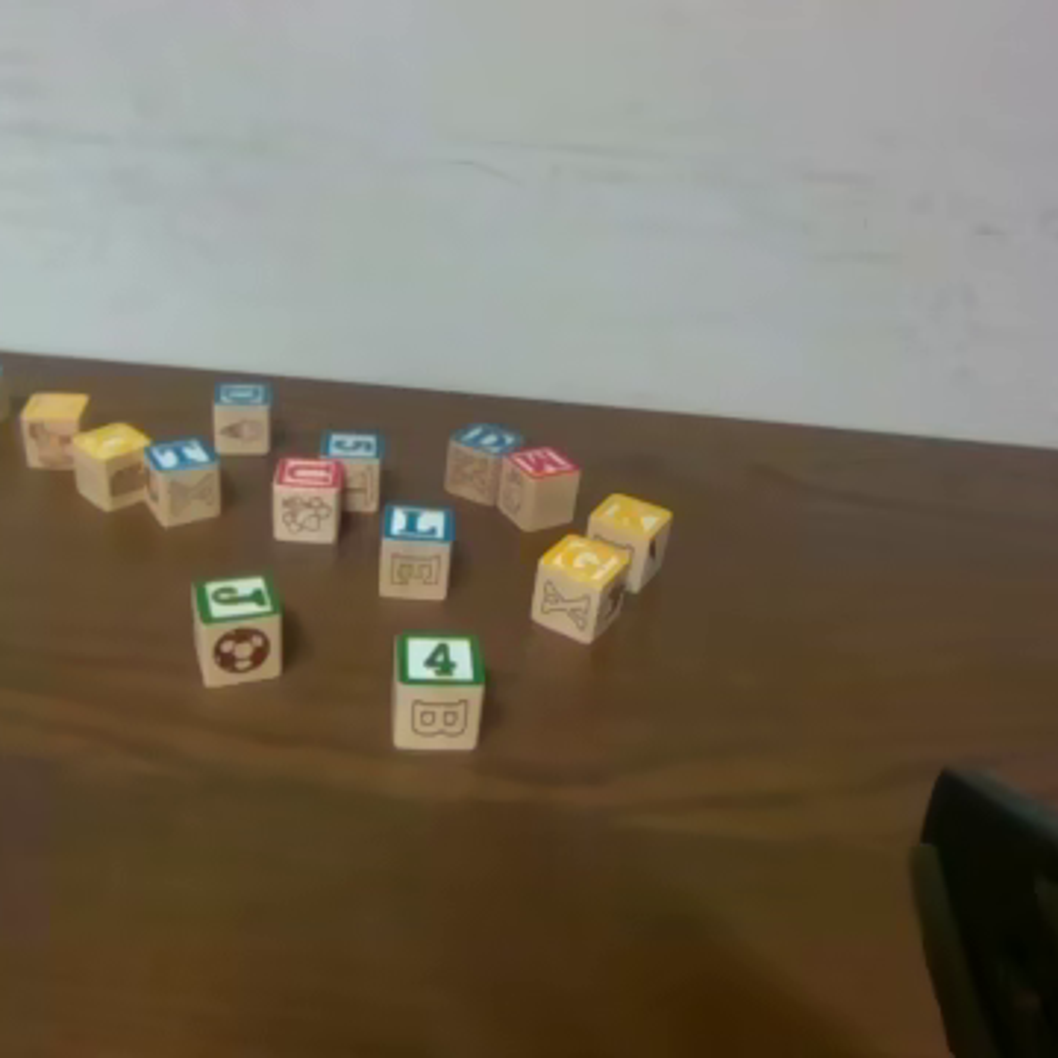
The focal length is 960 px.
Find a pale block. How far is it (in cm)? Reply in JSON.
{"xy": [633, 524], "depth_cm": 43.1}
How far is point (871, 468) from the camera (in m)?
0.57
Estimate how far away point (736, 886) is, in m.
0.30
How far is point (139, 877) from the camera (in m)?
0.29
